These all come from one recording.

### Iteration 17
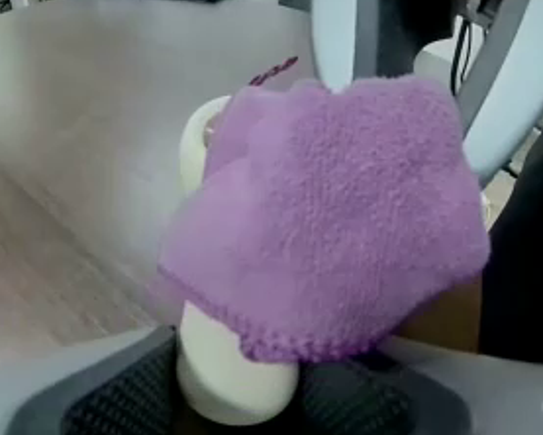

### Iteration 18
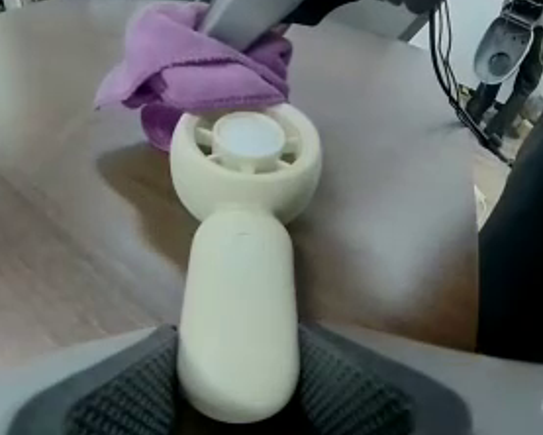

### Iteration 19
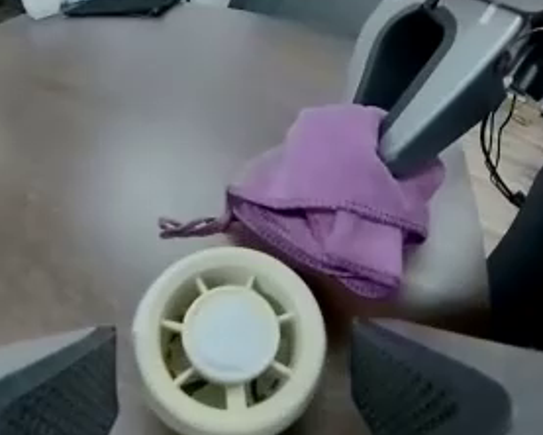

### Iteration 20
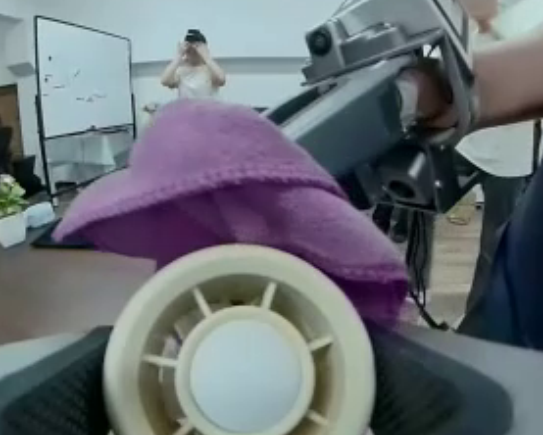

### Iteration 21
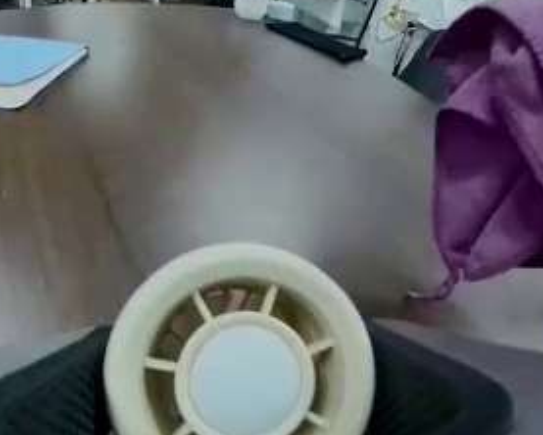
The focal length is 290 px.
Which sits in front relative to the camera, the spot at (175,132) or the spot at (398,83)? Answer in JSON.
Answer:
{"answer": "spot at (175,132)"}
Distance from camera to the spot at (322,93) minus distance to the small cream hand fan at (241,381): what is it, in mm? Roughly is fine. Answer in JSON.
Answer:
{"answer_mm": 314}
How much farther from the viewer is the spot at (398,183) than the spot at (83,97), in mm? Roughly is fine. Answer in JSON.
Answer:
{"answer_mm": 58}
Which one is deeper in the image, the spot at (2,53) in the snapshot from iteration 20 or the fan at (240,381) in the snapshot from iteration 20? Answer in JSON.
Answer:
{"answer": "spot at (2,53) in the snapshot from iteration 20"}
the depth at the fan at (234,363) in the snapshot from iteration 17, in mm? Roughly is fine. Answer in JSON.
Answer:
{"answer_mm": 67}
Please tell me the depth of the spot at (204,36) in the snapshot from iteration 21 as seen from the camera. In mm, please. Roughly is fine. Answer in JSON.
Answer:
{"answer_mm": 420}
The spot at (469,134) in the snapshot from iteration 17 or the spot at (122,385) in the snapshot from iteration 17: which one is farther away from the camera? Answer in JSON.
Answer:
{"answer": "spot at (469,134) in the snapshot from iteration 17"}
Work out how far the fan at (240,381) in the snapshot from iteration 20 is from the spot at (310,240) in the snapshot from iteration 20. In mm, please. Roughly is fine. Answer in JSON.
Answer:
{"answer_mm": 43}
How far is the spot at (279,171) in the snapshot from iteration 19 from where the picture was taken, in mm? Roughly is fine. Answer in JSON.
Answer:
{"answer_mm": 142}
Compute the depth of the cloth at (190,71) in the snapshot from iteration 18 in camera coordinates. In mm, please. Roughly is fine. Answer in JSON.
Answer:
{"answer_mm": 128}
